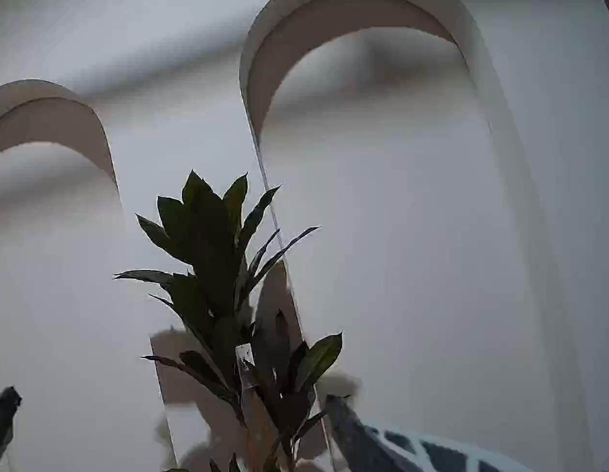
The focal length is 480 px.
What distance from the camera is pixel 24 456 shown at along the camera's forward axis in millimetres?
1597

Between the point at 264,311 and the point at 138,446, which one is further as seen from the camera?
the point at 138,446

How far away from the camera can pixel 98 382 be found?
1.639 metres

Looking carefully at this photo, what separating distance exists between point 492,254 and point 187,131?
43.53 inches

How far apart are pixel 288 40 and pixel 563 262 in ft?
3.932

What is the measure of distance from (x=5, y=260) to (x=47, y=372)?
503mm

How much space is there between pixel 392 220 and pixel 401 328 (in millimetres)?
372

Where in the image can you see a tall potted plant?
(239, 351)

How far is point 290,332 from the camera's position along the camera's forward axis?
1498 millimetres

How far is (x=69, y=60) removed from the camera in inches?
64.04

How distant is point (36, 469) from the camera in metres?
1.590

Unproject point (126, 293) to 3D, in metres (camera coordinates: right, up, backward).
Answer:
(-0.652, -0.206, -1.684)

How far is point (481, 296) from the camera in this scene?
1697 millimetres

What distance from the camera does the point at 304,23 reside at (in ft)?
6.018

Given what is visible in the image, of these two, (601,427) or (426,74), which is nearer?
(601,427)

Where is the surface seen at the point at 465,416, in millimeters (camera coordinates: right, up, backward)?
(564, -602, -1647)

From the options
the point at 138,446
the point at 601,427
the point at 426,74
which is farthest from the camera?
the point at 426,74

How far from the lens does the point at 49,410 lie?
5.329 ft
